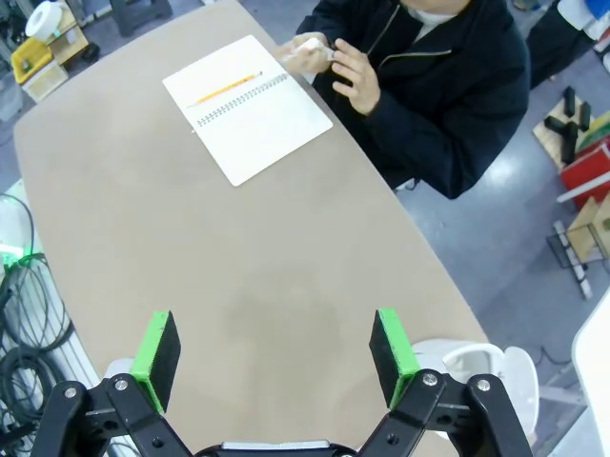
[request] Who is nearer to the camera, pixel (135, 351) or pixel (594, 230)?
[reply] pixel (135, 351)
[request] Which is farther out, pixel (551, 384) or pixel (263, 87)?
[reply] pixel (551, 384)
[request] How far back from the lens is pixel (501, 163), in feet? No need to be exact. Leave out the unit.
[reply] 5
[request] Kindly provide the distance between pixel (551, 384) and pixel (325, 334). Answer in feet. No need to be exact. Leave out the unit.
[reply] 6
[request] Is pixel (325, 334) out past 0.8 ft from the camera?
[reply] yes
[request] Find out if pixel (542, 98) is farther than 2.9 ft from the camera
[reply] yes
[request] How far is pixel (263, 87) from pixel (542, 98), in feet? No need to be exact. Leave out the unit.
[reply] 7
